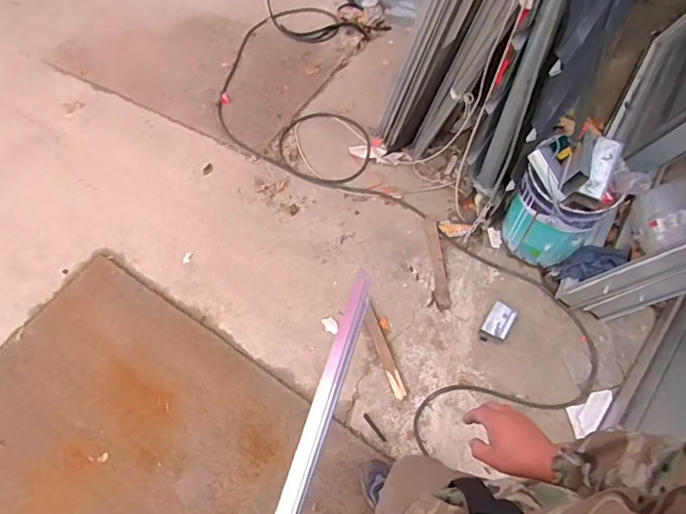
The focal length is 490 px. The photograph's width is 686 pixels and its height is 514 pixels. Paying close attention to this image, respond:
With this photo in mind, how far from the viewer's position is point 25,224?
6.317 feet

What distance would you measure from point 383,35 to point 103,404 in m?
2.025

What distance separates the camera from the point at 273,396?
59.70 inches

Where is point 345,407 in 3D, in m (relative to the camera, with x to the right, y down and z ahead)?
(0.007, 0.473, 1.491)

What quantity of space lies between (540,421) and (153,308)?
1.331 meters

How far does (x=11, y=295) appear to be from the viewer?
5.833 ft

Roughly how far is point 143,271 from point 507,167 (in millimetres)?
1325

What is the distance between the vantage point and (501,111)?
1576 mm

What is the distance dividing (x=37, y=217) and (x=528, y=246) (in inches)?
72.44

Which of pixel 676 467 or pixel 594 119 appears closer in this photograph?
pixel 676 467

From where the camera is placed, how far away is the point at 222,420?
1484 mm

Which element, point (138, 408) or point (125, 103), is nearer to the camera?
point (138, 408)

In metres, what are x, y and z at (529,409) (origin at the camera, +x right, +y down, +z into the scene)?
(0.582, 0.478, 1.478)

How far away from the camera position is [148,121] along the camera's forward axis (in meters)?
2.202

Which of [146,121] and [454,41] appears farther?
[146,121]

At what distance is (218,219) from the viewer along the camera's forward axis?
6.364 ft

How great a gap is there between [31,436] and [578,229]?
1.834 meters

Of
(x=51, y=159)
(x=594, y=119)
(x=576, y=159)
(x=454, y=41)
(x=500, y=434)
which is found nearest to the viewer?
(x=500, y=434)

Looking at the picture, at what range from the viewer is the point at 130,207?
199.3cm

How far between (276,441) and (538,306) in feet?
3.208

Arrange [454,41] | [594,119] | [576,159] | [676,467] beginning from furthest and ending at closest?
[594,119] → [454,41] → [576,159] → [676,467]

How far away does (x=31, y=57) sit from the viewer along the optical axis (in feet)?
7.966

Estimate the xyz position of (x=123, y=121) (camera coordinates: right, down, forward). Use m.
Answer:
(-0.936, -0.569, 2.206)
